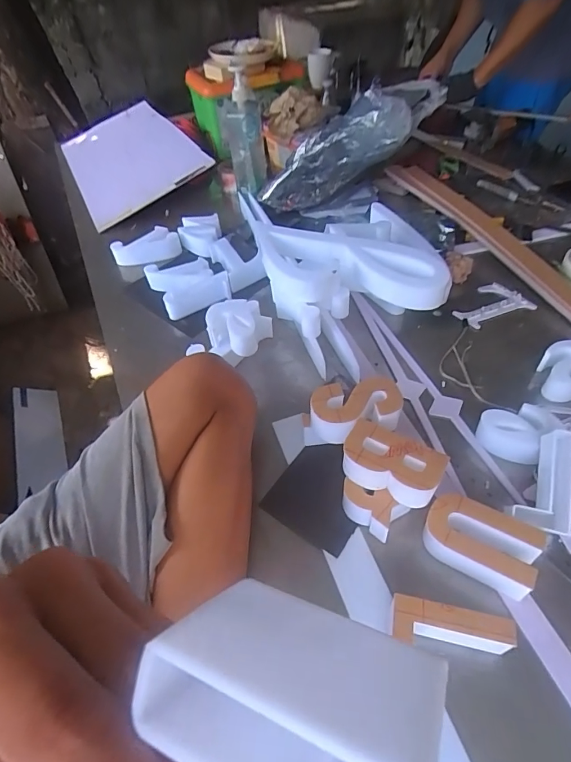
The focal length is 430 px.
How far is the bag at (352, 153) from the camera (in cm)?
91.8
